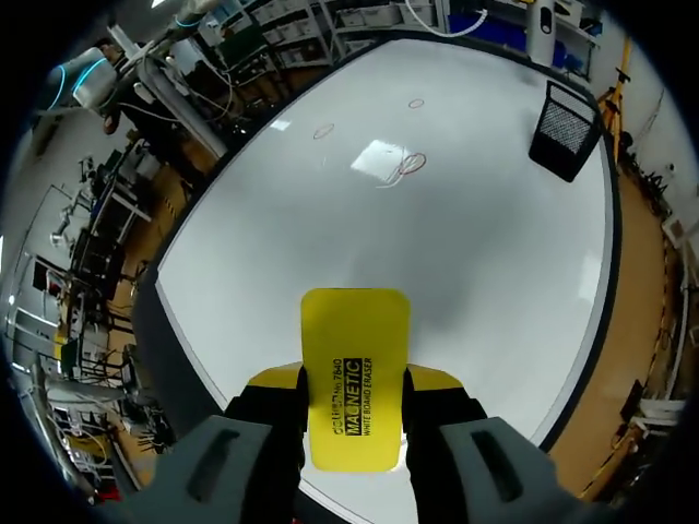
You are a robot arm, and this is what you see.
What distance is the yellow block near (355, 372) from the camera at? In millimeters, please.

I'd say 92 millimeters.

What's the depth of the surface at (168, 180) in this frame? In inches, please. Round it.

Depth: 87 inches.

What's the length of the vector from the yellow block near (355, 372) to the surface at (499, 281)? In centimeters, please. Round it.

My estimate is 16 centimeters.

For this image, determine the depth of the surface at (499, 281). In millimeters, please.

It's about 178 millimeters away.

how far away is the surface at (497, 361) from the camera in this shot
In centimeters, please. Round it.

16 centimeters from the camera.

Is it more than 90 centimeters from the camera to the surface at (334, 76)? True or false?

false

